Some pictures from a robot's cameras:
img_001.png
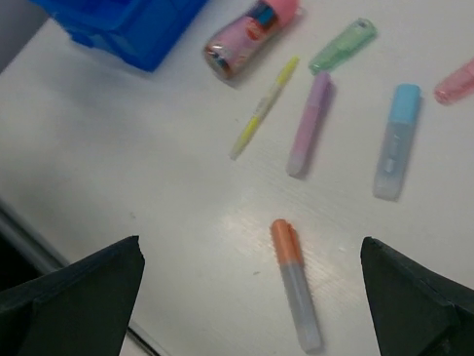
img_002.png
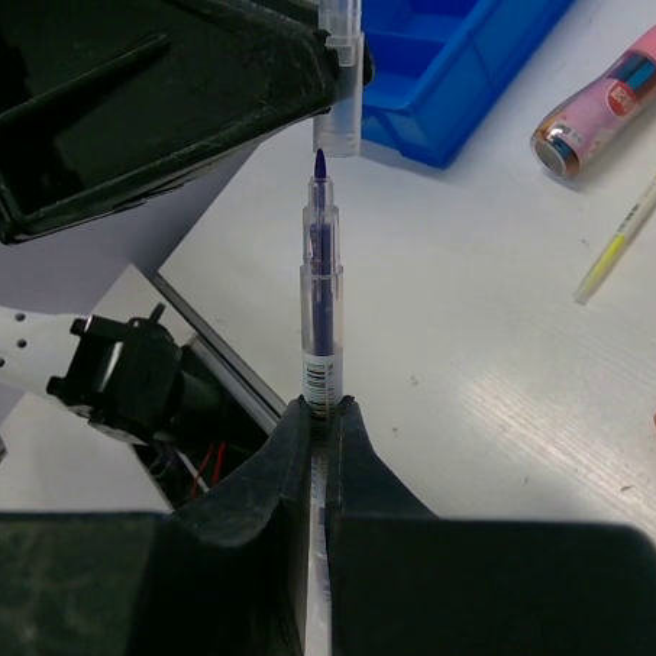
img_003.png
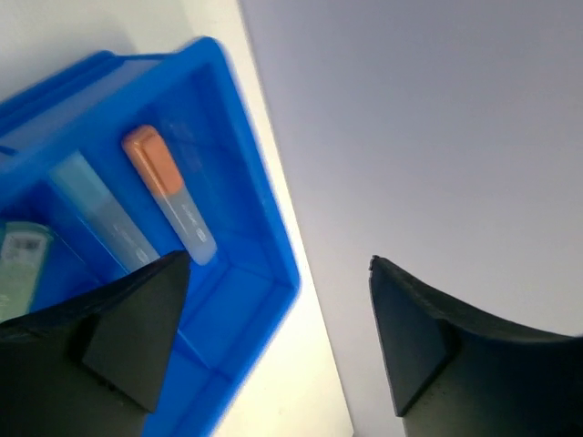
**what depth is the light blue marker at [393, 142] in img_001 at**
approximately 14.0 inches

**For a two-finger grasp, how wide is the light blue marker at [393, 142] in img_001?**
approximately 1.0 inches

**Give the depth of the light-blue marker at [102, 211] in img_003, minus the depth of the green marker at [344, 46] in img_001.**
-8.8 inches

